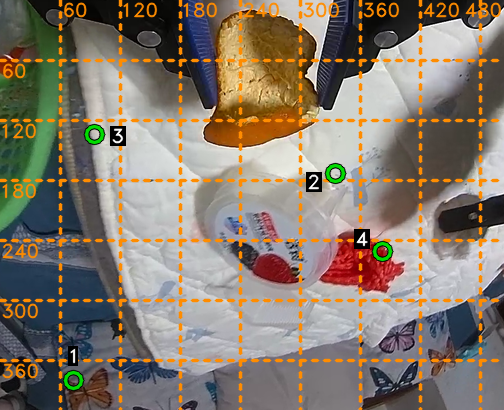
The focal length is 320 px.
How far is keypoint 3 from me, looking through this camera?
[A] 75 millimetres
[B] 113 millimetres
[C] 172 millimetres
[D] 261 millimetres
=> [C]
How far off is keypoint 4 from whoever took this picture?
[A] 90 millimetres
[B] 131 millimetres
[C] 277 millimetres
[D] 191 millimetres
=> [C]
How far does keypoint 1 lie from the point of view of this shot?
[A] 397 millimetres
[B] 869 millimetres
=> [B]
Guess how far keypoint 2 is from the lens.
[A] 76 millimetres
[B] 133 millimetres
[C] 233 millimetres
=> [C]
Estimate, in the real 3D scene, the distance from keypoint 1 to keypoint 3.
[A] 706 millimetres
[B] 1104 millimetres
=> [B]
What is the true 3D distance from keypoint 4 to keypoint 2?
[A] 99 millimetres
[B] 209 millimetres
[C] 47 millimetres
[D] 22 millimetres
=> [A]
